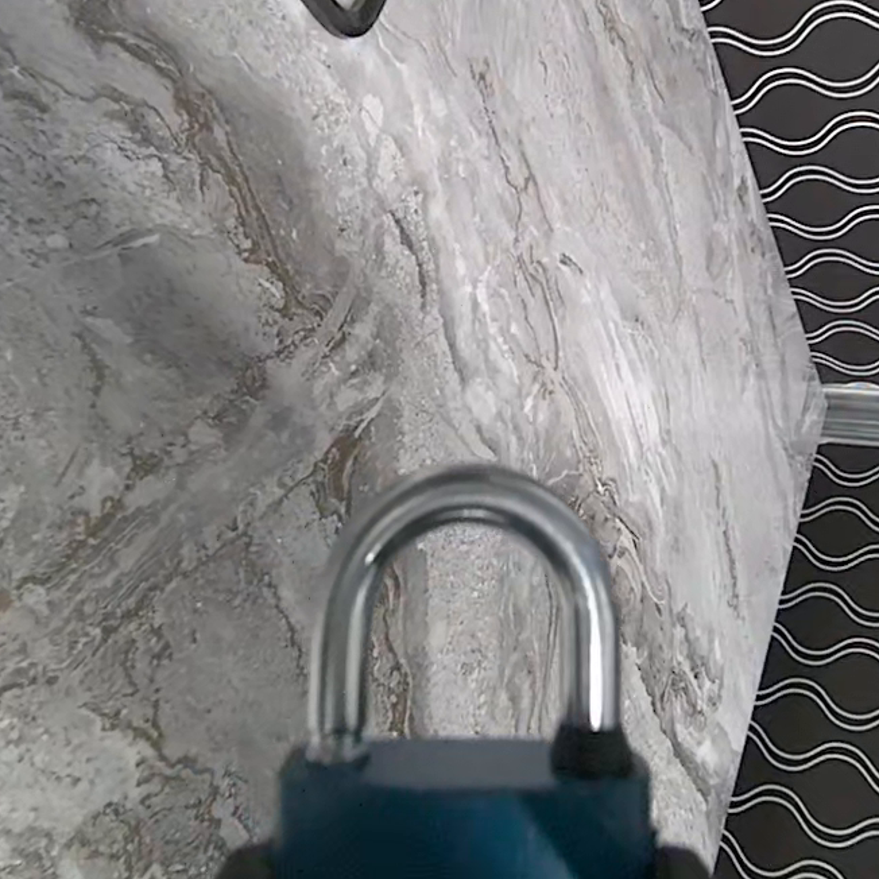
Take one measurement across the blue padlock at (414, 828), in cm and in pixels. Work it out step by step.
Actual size ≈ 3.5 cm
Edge pixels: (278, 825), (652, 835)
Size in the image = sqrt((652 - 278)^2 + (835 - 825)^2) = 374 px
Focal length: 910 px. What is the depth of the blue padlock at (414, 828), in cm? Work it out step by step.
Depth = focal length * actual size / size in the image = 910 * 3.5 / 374 = 8.5 cm
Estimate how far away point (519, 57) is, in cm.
40.3
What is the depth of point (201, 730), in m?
0.280
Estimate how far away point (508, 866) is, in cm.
8.3
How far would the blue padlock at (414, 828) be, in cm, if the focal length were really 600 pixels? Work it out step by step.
Depth = focal length * actual size / size in the image = 600 * 3.5 / 374 = 5.6 cm
